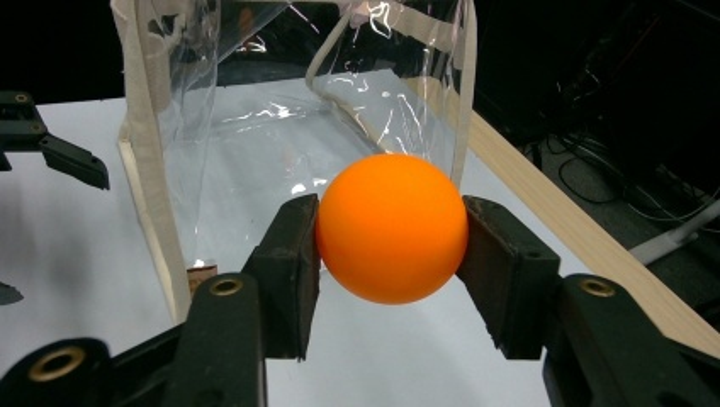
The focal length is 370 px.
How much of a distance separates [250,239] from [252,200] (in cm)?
4.4

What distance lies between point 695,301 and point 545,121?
2.752 ft

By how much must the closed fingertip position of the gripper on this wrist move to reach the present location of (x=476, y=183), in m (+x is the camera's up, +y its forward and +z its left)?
(0.028, 0.301, -0.122)

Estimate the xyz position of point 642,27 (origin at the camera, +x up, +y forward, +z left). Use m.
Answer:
(0.705, 1.475, -1.141)

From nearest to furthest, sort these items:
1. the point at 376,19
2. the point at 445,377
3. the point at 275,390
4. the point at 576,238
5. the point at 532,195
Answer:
the point at 275,390, the point at 445,377, the point at 376,19, the point at 576,238, the point at 532,195

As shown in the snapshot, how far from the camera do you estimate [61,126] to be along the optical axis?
34.6 cm

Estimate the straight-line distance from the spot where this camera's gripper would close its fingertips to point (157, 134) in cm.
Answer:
11.5

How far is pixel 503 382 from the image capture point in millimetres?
269

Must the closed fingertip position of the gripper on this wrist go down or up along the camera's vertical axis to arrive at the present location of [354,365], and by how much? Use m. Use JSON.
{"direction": "down", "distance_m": 0.107}

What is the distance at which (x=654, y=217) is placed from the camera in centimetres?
144.3

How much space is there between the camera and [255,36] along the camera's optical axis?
348mm

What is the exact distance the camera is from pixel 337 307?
0.283 metres

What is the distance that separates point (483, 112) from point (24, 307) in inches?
66.29

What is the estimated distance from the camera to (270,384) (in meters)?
0.238

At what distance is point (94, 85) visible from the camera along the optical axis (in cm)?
111.7

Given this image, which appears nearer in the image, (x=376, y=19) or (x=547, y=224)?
(x=376, y=19)

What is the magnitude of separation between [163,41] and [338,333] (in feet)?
0.695

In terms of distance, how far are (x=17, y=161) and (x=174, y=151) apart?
0.238 meters

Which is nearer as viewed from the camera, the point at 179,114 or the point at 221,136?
the point at 179,114

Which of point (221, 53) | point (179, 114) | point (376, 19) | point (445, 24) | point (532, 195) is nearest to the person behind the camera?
point (179, 114)

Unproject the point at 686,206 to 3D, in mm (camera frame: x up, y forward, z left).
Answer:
(-13, 1475, -1319)

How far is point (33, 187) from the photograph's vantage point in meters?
0.301

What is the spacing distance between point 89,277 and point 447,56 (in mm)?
348

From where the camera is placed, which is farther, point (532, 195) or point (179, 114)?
point (532, 195)

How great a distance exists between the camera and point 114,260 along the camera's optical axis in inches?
10.78

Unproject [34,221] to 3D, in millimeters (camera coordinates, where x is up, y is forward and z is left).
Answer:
(-14, 281, 249)

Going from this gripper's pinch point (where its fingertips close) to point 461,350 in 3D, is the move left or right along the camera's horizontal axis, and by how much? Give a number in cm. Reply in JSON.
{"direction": "right", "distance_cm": 6.8}
